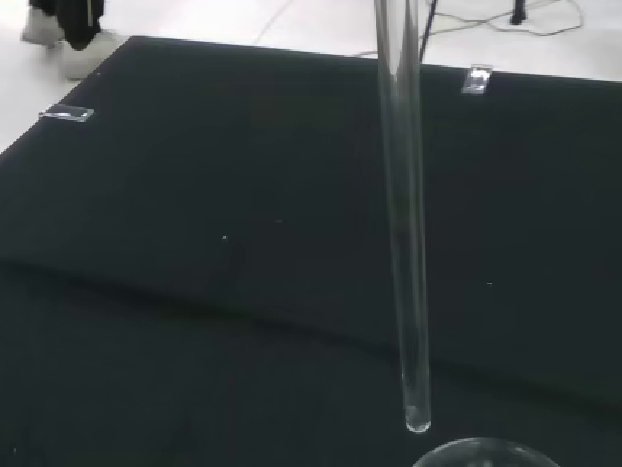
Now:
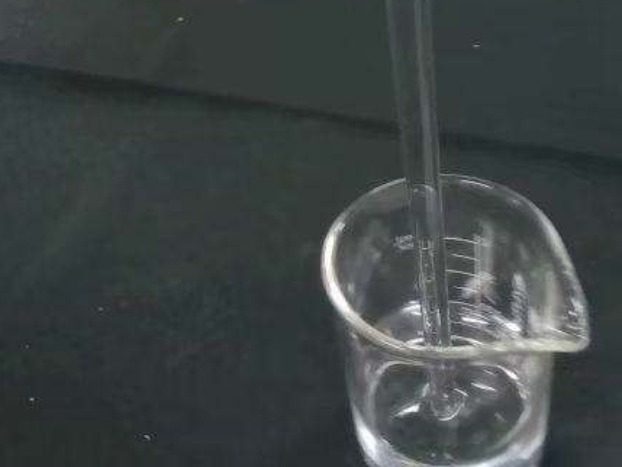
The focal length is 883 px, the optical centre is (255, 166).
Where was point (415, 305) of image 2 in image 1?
out of view
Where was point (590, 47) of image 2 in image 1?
[591, 294]
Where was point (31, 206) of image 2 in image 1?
[95, 419]
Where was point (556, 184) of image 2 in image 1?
[570, 427]
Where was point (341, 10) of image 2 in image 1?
[369, 241]
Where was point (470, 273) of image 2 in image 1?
out of view
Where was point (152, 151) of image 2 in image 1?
[205, 369]
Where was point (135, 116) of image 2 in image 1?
[188, 333]
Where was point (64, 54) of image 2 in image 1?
[120, 266]
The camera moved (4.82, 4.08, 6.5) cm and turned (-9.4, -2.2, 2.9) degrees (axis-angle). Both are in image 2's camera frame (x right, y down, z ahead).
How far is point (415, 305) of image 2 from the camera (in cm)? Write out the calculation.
Match in image 1: out of view, so can't triangulate
Estimated depth ≈ 30.6 cm
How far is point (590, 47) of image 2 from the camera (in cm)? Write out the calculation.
Match in image 1: (591, 294)
Lens distortion: small
Without the rotation = (591, 294) rotated by (9.4, 2.2, -2.9) degrees = (630, 131)
Disparity in y = 131 − 47 = 84 px
Pixels from centre = 131 − 166 = -35 px
Depth = (focal length × move down − pixels from centre × move ahead) / disparity = (883 × 4.08 − (-35) × 6.5) / 84 = (3602.64 − (-227.5)) / 84 = 3830.14 / 84 = 45.6 cm
